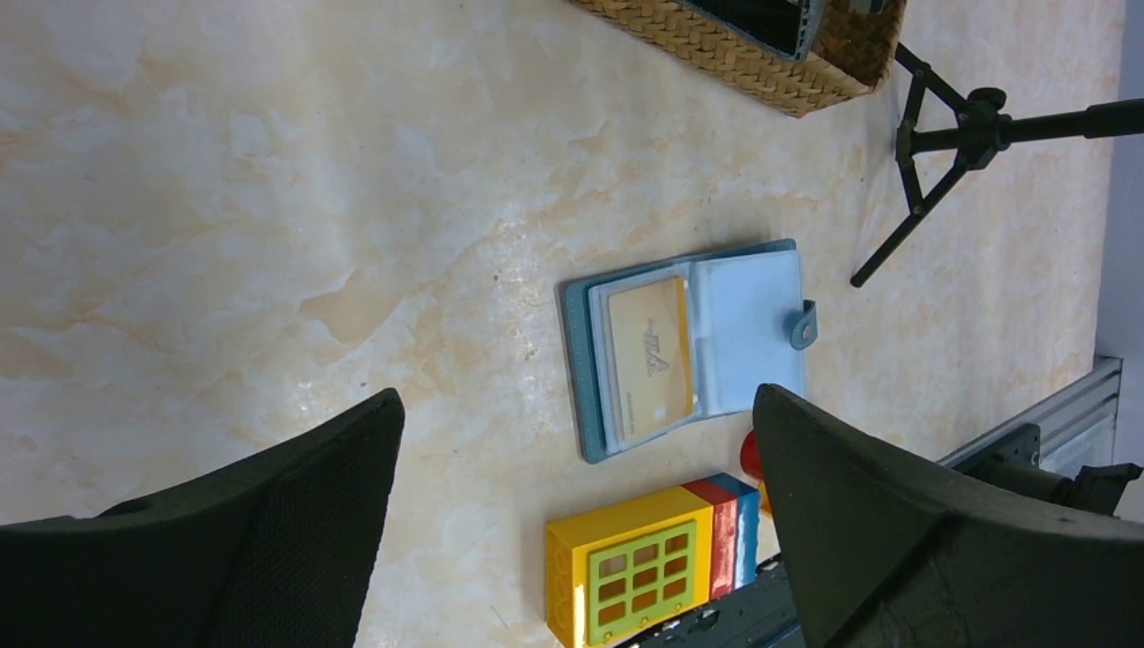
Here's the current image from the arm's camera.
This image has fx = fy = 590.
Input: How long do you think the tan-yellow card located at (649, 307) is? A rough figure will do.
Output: about 85 millimetres
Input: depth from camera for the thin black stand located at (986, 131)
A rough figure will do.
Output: about 367 millimetres
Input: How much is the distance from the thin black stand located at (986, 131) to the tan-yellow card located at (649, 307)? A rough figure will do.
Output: about 251 millimetres
